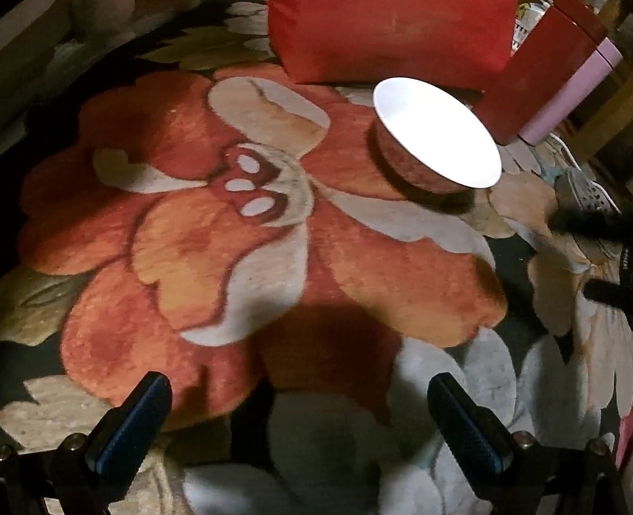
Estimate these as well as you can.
Which one is closer up, the spot at (439,225) or the spot at (528,490)? Answer: Looks like the spot at (528,490).
Depth estimate for the spot at (244,56), please. Answer: That's 26.5 centimetres.
Looking at this photo, what's the depth of the spot at (531,196)? Answer: The depth is 29.0 centimetres.
How far is the spot at (110,450) from me, looking through this camera? Answer: That's 5.6 centimetres.
